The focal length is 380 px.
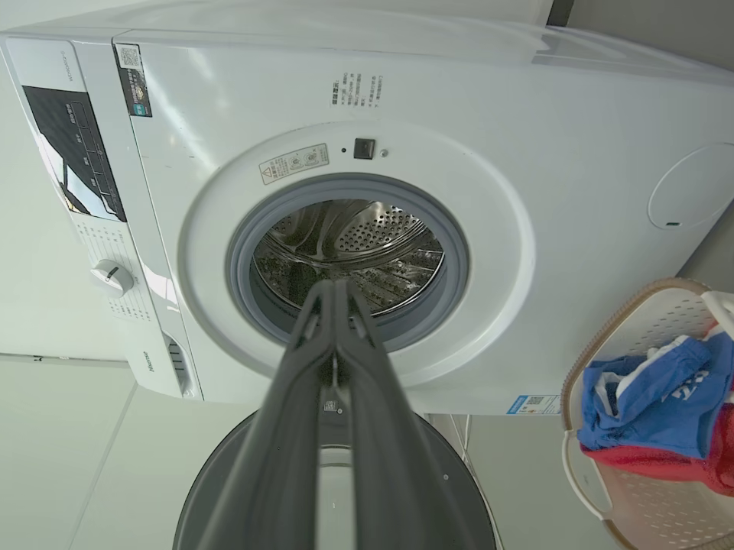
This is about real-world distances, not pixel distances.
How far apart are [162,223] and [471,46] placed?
0.401m

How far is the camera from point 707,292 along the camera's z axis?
0.382 metres

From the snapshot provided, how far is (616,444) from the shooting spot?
0.485m

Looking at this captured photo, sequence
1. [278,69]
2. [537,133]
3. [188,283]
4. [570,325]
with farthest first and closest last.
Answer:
[570,325]
[188,283]
[537,133]
[278,69]

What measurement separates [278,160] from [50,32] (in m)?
0.244

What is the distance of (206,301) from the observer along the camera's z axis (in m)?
0.538

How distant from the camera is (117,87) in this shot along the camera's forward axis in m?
0.338

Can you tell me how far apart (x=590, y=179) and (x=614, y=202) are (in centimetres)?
5.2

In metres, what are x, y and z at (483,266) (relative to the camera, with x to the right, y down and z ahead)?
(0.157, -0.012, 0.534)

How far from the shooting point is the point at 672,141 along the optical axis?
423 millimetres

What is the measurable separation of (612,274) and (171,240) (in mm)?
587

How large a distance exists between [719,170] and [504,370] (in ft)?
1.293

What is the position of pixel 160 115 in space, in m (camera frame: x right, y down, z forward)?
(-0.208, -0.161, 0.358)

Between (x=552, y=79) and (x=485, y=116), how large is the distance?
0.067 meters

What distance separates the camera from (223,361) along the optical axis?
0.614m

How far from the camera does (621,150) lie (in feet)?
1.388

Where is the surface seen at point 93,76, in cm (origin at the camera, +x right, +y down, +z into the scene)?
(-26.2, -19.1, 33.0)

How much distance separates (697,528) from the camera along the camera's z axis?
18.35 inches

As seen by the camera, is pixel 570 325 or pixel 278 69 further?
pixel 570 325

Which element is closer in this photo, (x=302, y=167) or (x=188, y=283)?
(x=302, y=167)

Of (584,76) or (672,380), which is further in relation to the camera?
(672,380)

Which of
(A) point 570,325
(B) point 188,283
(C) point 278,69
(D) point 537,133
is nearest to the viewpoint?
(C) point 278,69

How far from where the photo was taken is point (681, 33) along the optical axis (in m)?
0.582
